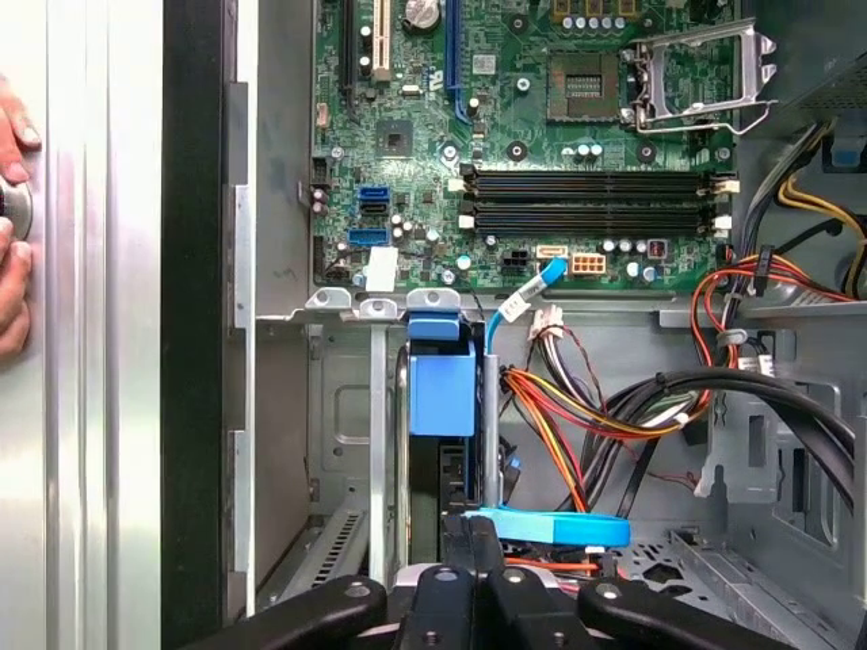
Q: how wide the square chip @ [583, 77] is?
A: I'd say 0.041 m.
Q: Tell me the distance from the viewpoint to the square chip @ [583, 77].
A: Roughly 0.313 m.
